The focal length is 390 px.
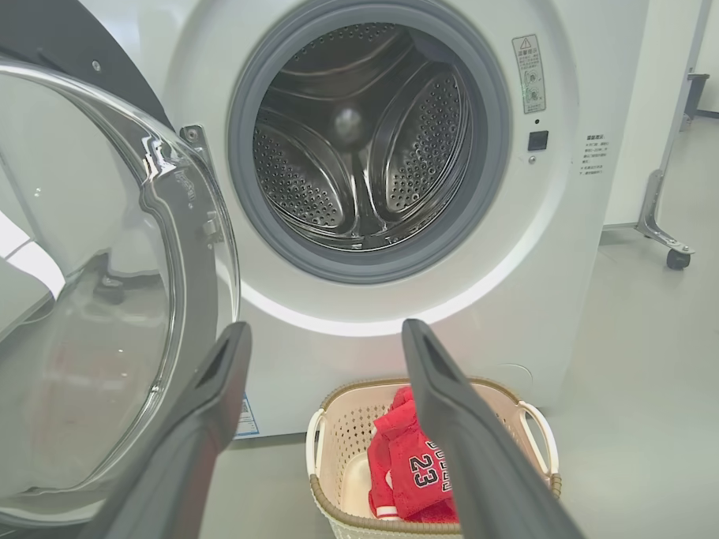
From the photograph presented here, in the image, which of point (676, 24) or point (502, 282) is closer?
point (502, 282)

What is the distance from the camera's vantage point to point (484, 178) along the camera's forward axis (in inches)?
18.67

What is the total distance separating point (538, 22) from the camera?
402 millimetres

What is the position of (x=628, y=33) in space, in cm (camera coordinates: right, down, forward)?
(25.9, -22.8, 39.6)

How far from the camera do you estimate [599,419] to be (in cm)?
70.3

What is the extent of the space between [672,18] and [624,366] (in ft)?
2.651

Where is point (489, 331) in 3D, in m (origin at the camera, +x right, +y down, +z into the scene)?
(0.186, 0.089, 0.572)

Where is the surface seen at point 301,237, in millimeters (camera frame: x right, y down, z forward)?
(-75, -41, 491)

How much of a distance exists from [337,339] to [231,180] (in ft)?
0.840

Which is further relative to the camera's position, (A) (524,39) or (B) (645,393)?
(B) (645,393)

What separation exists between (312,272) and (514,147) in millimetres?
281

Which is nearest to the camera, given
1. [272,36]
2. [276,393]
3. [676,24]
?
[272,36]

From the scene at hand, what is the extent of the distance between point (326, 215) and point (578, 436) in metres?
0.564

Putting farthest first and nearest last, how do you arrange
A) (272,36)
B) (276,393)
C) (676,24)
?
(676,24)
(276,393)
(272,36)

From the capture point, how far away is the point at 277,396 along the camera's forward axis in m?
0.567

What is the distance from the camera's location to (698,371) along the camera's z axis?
33.35 inches

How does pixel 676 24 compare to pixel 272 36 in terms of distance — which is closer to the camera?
pixel 272 36

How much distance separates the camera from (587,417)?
70.2cm

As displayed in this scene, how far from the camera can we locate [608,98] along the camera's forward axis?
425 mm

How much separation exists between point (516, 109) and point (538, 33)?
0.234 feet

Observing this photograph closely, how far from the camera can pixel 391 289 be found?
21.07 inches

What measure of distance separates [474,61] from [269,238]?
0.300 meters

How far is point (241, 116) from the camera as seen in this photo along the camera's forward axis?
416 mm
